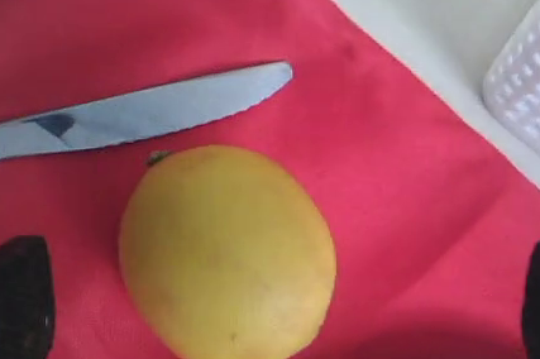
how wide the lemon is? Answer in inches. Use a full sentence.
For the lemon, the width is 2.0 in.

So how far away from us is the lemon in this picture? Answer in inches. Use a full sentence.
The range from the camera to the lemon is 5.8 in.

